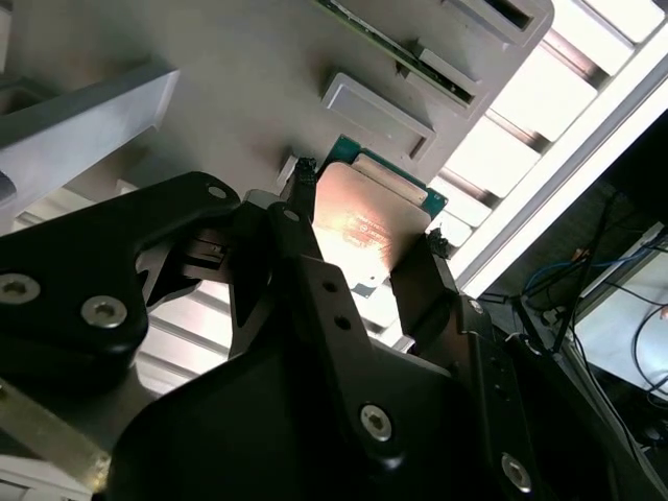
Measured from the camera, is point x=361, y=409 farther than the bright slats at x=545, y=92?
Answer:
Nope.
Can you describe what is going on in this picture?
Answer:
A black robotic gripper is holding a computer processor with a metal lid and a green circuit board edge. Behind it are a gray fixture with slots, one holding a thin green board, and a brightly lit ribbed metal surface. Some cables and equipment can be seen in the darker area on the right.
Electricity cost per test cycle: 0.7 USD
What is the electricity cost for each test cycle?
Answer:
The electricity cost is 0.7 USD per test cycle.
Quick one: depth of the plate at x=240, y=62? Use centimeters. Number only.
Answer:
20.1
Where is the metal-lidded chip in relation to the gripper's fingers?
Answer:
The chip is between the tips of the gripper's two fingers.
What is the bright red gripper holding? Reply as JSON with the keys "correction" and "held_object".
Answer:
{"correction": "The gripper is black, not bright red.", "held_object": "a chip with a metal lid and a green edge"}
